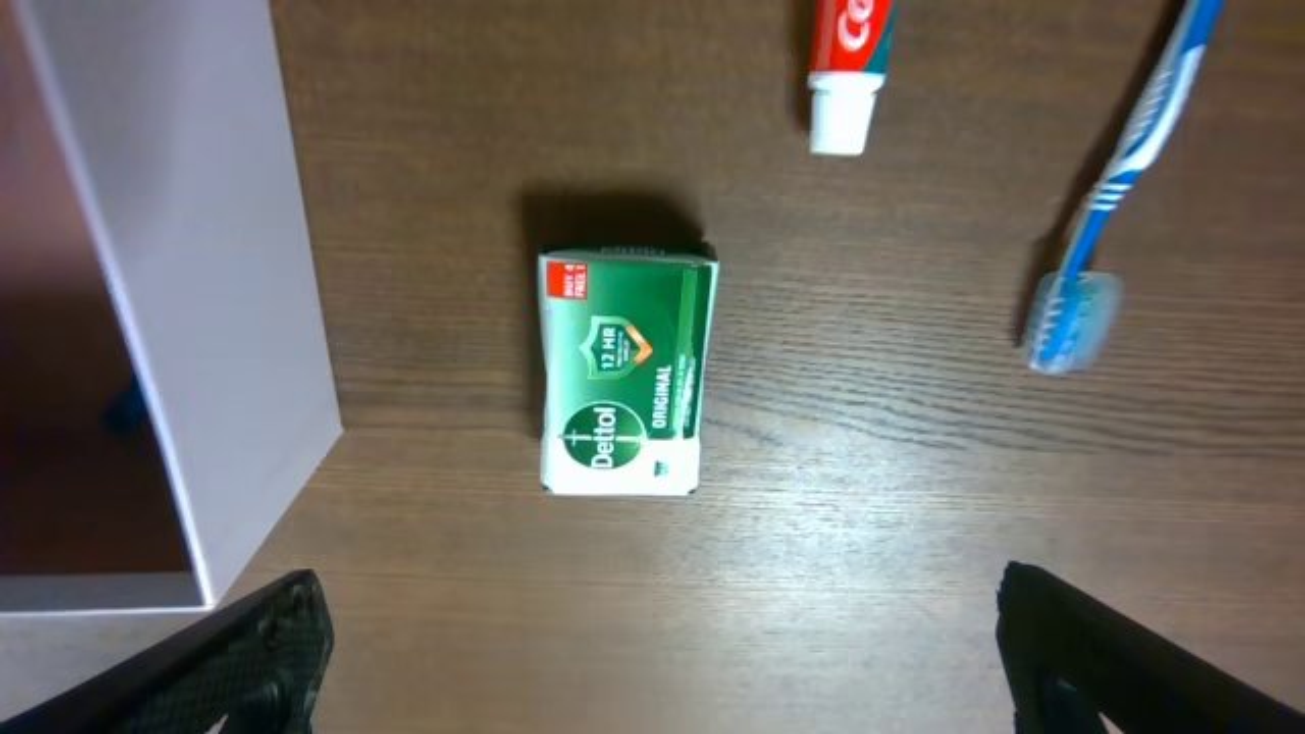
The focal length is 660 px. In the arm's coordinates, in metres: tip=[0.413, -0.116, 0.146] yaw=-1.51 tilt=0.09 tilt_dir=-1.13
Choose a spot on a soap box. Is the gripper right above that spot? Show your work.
Soap box: at (627, 296)
Spot straight below the gripper: (616, 322)
Gap right in the image ≈ 0.004 m
Gap up in the image ≈ 0.009 m
Image right, in the arm's axes = (cos(yaw), sin(yaw)) = (cos(-1.51), sin(-1.51)) = (0.061, -0.998)
Image up, in the arm's axes = (-sin(yaw), cos(yaw)) = (0.998, 0.061)
Move = gap right * image right + gap up * image up = 0.004 * (0.061, -0.998) + 0.009 * (0.998, 0.061) = (0.009, -0.003) m
Target = tip + move = (0.413, -0.116) + (0.009, -0.003) = (0.422, -0.119) m
Distance to move = sqrt(0.009^2 + (-0.003)^2) = 0.009 m
Lined up (within 0.02 m)? 0.009 < 0.02, so yes
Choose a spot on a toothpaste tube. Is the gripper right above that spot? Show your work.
Toothpaste tube: at (867, 31)
Spot straight below the gripper: (616, 322)
Gap right in the image ≈ 0.072 m
Gap up in the image ≈ 0.085 m
Image right, in the arm's axes = (cos(yaw), sin(yaw)) = (cos(-1.51), sin(-1.51)) = (0.061, -0.998)
Image up, in the arm's axes = (-sin(yaw), cos(yaw)) = (0.998, 0.061)
Move = gap right * image right + gap up * image up = 0.072 * (0.061, -0.998) + 0.085 * (0.998, 0.061) = (0.089, -0.067) m
Target = tip + move = (0.413, -0.116) + (0.089, -0.067) = (0.502, -0.183) m
Distance to move = sqrt(0.089^2 + (-0.067)^2) = 0.111 m
Lined up (within 0.02 m)? 0.111 >= 0.02, so no
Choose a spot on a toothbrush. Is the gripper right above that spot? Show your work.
Toothbrush: at (1081, 294)
Spot straight below the gripper: (616, 322)
Gap right in the image ≈ 0.164 m
Gap up in the image ≈ 0.004 m
Image right, in the arm's axes = (cos(yaw), sin(yaw)) = (cos(-1.51), sin(-1.51)) = (0.061, -0.998)
Image up, in the arm's axes = (-sin(yaw), cos(yaw)) = (0.998, 0.061)
Move = gap right * image right + gap up * image up = 0.164 * (0.061, -0.998) + 0.004 * (0.998, 0.061) = (0.014, -0.163) m
Target = tip + move = (0.413, -0.116) + (0.014, -0.163) = (0.427, -0.279) m
Distance to move = sqrt(0.014^2 + (-0.163)^2) = 0.164 m
Lined up (within 0.02 m)? 0.164 >= 0.02, so no
